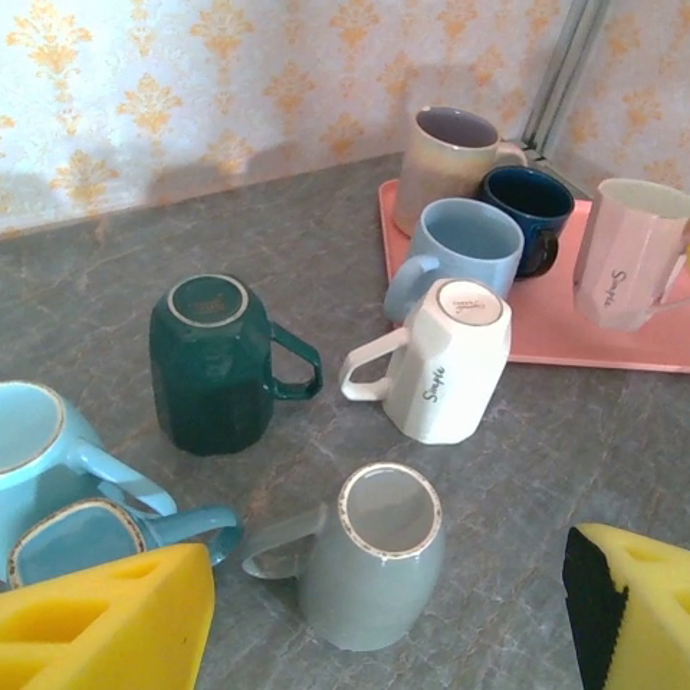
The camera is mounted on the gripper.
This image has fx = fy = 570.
If a wiper moved leftward across the whole photo, which would it pass later, the dark green mug at (219, 388) or the grey-green mug at (368, 571)? the dark green mug
Of the pale pink ceramic mug at (643, 223) or the grey-green mug at (368, 571), which one would someone be wrong to call the one on the right in this photo? the grey-green mug
After a quarter turn counterclockwise, is the pale pink ceramic mug at (643, 223) above or below the dark green mug at (219, 388)? above
Sweeping your gaze down the frame from its upper edge, which would you notice first, the dark green mug at (219, 388) or the grey-green mug at (368, 571)? the dark green mug
